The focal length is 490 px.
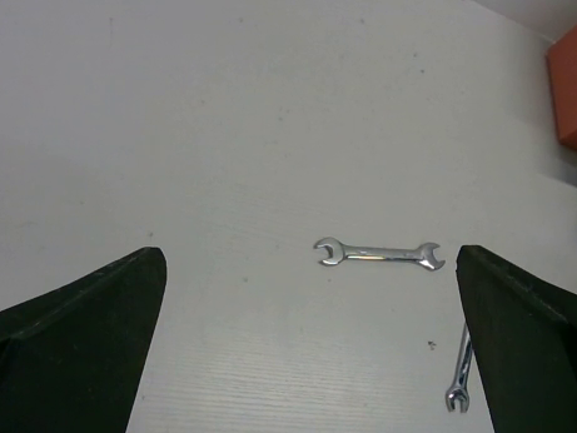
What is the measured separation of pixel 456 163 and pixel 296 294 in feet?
0.94

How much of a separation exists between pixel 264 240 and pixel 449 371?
23.0 centimetres

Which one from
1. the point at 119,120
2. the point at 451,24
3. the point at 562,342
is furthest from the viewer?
the point at 451,24

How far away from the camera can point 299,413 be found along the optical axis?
1.377 feet

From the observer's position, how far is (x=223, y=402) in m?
0.40

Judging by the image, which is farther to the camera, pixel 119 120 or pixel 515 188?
pixel 515 188

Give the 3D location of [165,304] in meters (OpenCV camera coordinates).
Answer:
(-0.100, 0.072, 0.414)

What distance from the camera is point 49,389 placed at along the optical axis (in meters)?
0.10

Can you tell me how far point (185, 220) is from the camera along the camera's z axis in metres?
0.45

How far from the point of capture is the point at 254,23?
0.56 metres

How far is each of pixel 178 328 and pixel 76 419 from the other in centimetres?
31.3

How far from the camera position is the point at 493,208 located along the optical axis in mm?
597

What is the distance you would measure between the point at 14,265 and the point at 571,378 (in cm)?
39.8

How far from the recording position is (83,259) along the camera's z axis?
15.90 inches

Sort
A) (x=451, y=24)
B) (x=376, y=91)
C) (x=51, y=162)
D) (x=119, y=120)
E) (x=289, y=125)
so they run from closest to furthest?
(x=51, y=162) < (x=119, y=120) < (x=289, y=125) < (x=376, y=91) < (x=451, y=24)

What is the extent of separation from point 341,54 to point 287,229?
0.827 feet

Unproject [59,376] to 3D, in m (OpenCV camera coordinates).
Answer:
(-0.044, 0.031, 0.098)

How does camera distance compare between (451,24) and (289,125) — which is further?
(451,24)

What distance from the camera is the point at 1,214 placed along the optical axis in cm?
39.5

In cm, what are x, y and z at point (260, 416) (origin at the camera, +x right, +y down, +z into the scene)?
(-2.2, 16.4, 40.8)

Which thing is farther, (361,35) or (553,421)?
(361,35)

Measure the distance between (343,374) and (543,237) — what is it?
34.6 centimetres

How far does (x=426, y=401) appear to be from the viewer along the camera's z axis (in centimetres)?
46.6
